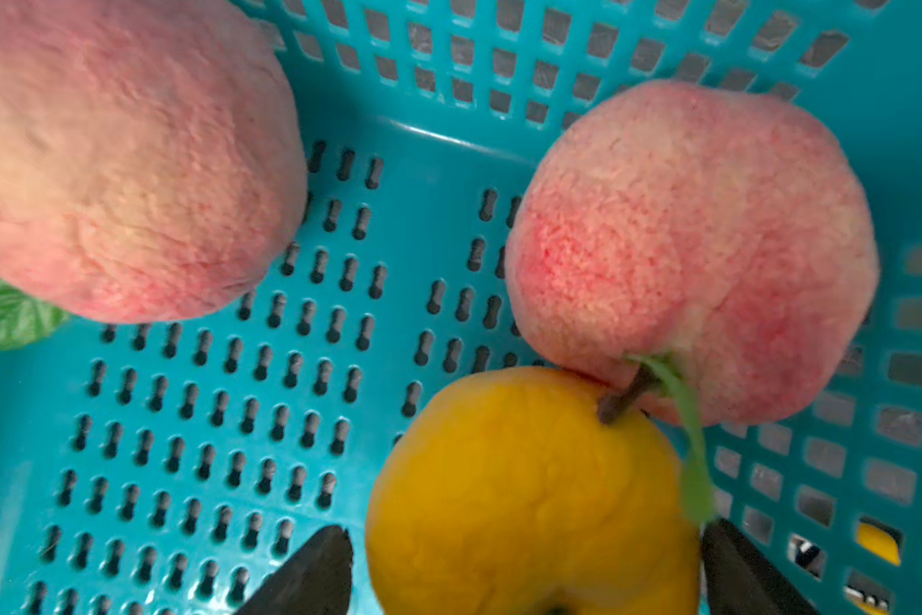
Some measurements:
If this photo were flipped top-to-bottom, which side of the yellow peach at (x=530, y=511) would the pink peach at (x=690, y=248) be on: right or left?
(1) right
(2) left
1
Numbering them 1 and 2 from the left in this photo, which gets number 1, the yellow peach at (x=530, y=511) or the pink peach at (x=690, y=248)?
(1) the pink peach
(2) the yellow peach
2
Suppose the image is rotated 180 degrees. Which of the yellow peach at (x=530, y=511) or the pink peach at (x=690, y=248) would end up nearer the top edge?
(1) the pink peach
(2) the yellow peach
2
